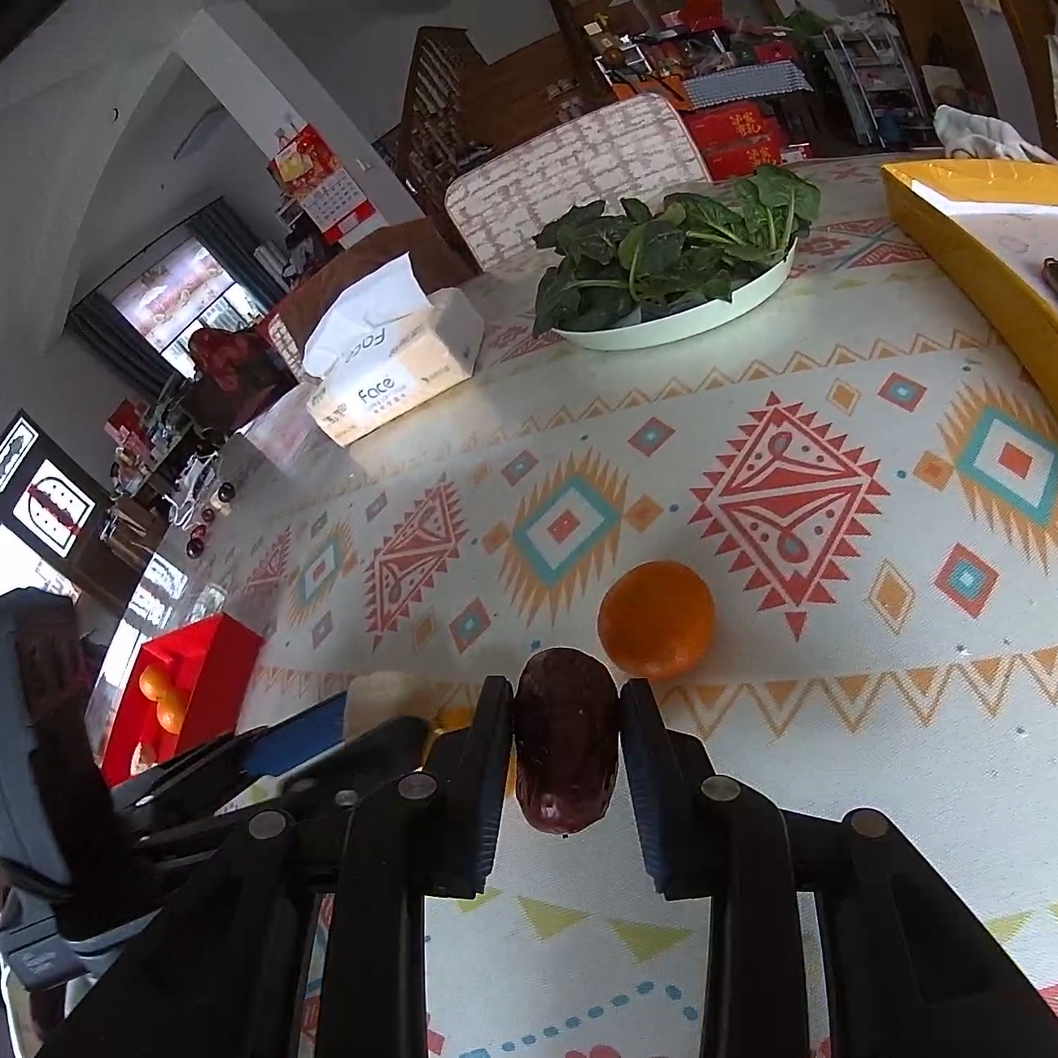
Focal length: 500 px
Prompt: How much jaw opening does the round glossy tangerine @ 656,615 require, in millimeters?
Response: 34

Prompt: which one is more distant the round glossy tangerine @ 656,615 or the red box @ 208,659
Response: red box

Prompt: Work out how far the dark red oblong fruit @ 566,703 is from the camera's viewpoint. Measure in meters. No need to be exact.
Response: 0.11

